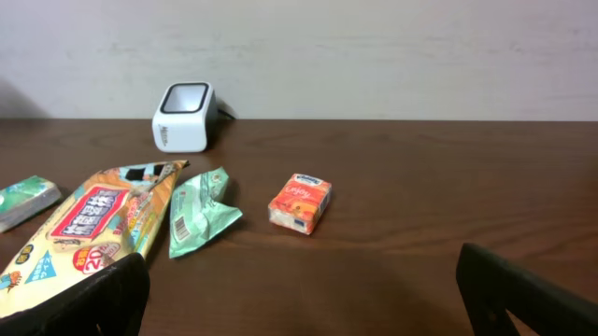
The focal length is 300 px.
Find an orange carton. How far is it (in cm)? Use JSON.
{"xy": [301, 203], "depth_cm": 33.3}
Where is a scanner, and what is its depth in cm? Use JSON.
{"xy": [184, 116], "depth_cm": 47.9}
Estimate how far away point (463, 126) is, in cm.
55.9
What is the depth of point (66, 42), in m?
0.58
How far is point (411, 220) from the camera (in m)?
0.35
